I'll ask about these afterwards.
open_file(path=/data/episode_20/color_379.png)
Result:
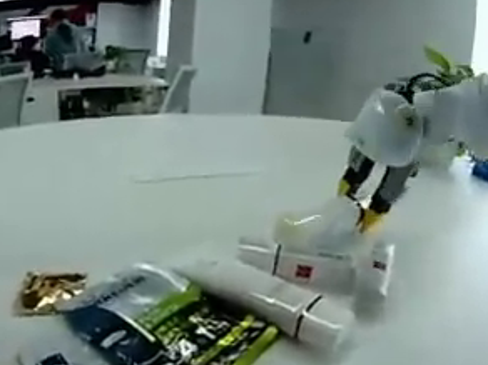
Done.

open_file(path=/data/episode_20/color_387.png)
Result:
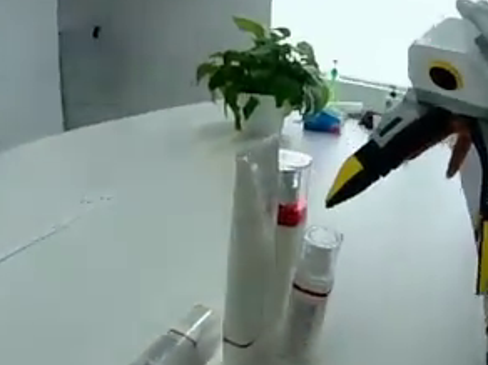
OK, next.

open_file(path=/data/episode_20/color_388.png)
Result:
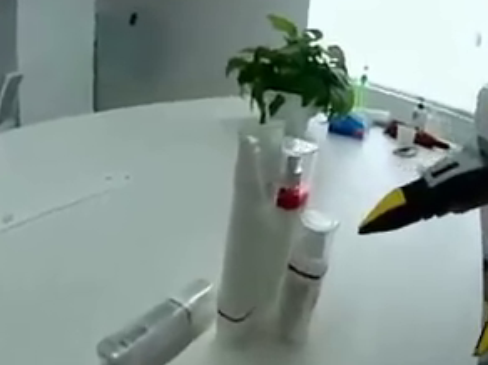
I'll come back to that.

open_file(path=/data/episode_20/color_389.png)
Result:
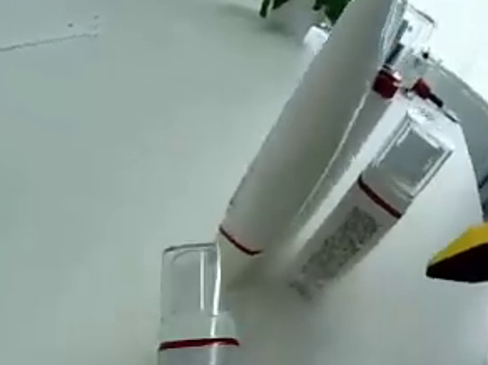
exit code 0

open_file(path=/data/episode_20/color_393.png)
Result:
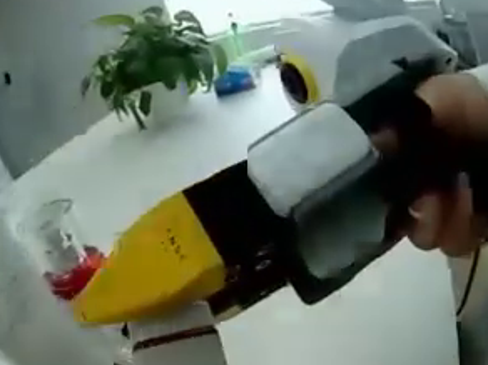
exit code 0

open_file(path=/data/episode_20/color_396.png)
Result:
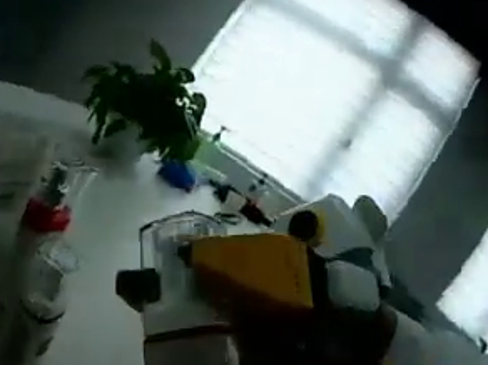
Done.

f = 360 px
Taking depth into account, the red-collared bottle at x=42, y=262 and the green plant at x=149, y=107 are 800 millimetres apart.
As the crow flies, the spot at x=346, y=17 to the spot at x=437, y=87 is 854 millimetres.
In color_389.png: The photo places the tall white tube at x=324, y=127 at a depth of 127 millimetres.
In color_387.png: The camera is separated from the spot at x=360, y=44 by 2299 millimetres.
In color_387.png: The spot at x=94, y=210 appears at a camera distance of 536 millimetres.
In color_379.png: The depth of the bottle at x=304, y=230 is 382 millimetres.
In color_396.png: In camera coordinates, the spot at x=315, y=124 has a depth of 2503 millimetres.
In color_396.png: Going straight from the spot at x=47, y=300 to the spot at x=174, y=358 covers 124 millimetres.
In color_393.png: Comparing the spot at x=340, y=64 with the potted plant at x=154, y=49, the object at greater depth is the potted plant at x=154, y=49.
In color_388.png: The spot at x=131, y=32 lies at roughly 3308 millimetres from the camera.
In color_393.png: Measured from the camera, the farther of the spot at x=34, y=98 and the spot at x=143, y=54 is the spot at x=34, y=98.
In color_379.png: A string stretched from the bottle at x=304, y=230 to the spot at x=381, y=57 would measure 2925 millimetres.
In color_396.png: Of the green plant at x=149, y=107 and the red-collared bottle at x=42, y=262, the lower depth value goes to the red-collared bottle.
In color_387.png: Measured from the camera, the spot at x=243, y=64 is 992 millimetres away.
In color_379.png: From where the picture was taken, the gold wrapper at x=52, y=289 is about 286 millimetres away.
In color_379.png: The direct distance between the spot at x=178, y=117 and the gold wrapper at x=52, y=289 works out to 917 millimetres.
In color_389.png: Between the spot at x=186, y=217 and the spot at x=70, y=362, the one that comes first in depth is the spot at x=70, y=362.
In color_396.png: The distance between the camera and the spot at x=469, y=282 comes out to 2233 millimetres.
